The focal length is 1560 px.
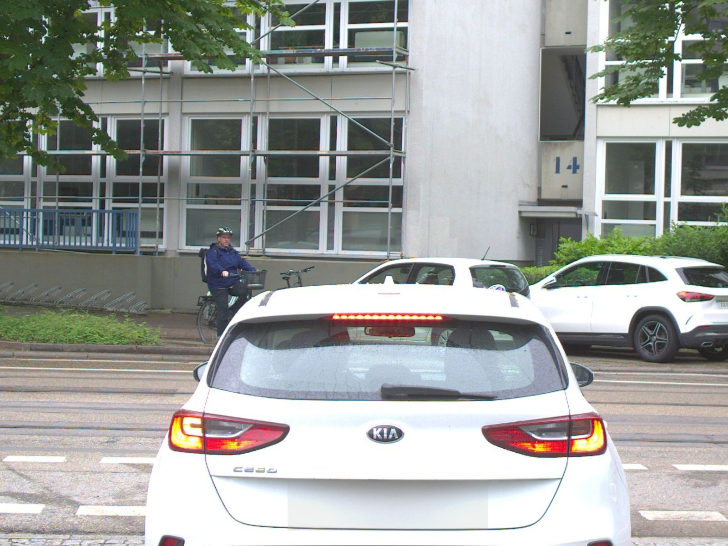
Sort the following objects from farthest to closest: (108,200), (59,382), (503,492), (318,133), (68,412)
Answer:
1. (318,133)
2. (108,200)
3. (59,382)
4. (68,412)
5. (503,492)

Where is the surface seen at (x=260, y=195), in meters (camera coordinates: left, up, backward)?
(2.17, 1.62, -32.69)

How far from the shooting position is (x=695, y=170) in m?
36.1

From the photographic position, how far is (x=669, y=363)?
22461mm

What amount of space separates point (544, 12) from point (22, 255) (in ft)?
44.7

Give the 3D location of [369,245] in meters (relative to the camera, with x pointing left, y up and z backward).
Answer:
(-0.11, 0.57, -31.93)

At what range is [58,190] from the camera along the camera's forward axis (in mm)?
34792

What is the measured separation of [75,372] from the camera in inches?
710

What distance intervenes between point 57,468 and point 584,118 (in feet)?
106

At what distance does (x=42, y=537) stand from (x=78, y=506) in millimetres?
880

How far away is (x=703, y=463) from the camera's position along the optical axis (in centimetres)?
1205

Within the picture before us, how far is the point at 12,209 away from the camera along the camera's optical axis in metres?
33.1

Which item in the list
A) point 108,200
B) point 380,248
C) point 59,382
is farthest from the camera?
point 108,200

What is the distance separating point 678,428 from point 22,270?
70.5 ft

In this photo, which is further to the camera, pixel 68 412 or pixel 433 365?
pixel 68 412

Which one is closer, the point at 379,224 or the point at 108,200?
the point at 379,224

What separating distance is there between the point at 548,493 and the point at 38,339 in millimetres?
17171

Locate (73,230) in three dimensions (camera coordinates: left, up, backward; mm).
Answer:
(6086, 886, -32576)

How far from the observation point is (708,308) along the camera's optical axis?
74.1ft

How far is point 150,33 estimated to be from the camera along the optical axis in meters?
28.4

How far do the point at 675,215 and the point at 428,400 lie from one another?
3183 centimetres

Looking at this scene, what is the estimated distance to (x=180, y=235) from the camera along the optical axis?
1317 inches

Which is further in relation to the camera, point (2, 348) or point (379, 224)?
point (379, 224)
